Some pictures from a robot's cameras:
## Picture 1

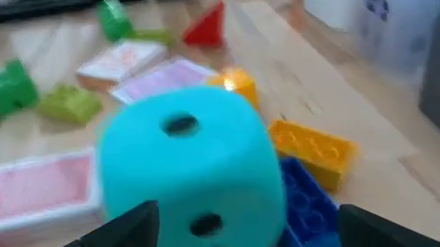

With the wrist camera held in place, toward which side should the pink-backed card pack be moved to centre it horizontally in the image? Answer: right
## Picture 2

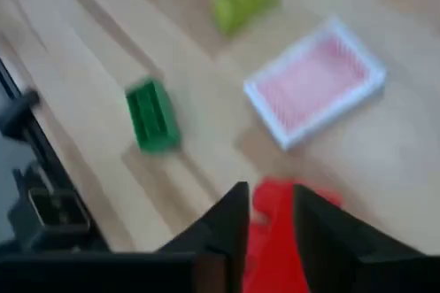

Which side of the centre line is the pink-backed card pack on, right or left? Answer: right
